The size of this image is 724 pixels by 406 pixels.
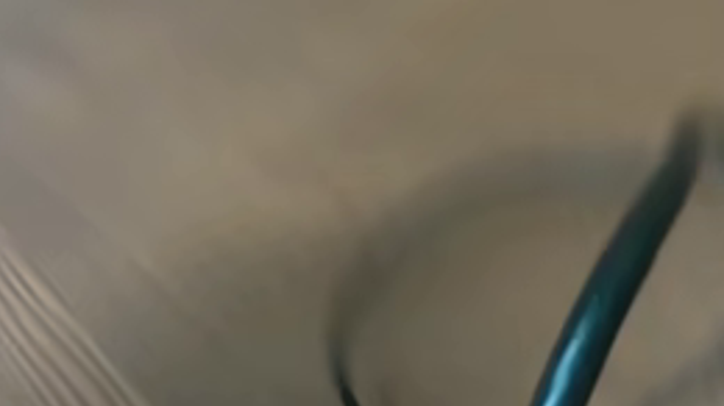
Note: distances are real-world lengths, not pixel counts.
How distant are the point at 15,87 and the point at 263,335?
40.9 cm

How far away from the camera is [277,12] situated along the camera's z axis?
0.623 meters

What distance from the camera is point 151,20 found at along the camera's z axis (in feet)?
2.308

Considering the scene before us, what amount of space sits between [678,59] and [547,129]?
0.224ft

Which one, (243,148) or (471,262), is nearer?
(471,262)

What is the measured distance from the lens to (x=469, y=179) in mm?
413

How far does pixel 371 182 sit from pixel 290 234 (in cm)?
4.6

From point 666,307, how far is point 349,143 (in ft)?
0.690

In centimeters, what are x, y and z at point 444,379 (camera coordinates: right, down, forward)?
(3.1, 6.6, 33.5)

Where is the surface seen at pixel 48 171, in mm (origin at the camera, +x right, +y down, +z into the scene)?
(-190, -18, 602)

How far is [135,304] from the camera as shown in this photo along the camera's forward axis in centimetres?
45.9

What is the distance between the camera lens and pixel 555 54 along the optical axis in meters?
0.453

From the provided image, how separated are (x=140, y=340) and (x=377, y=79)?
187 mm

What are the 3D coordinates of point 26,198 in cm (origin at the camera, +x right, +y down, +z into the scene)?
(-19.8, 0.0, 58.8)

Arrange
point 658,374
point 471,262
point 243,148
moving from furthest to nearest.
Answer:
point 243,148 → point 471,262 → point 658,374

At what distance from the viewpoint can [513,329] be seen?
0.338m

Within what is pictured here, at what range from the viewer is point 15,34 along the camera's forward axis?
80.7cm

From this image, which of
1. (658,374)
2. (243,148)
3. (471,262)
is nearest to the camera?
(658,374)

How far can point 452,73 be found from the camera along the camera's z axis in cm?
48.1

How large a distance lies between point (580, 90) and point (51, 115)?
387 millimetres

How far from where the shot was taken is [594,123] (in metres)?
0.401

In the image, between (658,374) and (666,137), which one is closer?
(658,374)
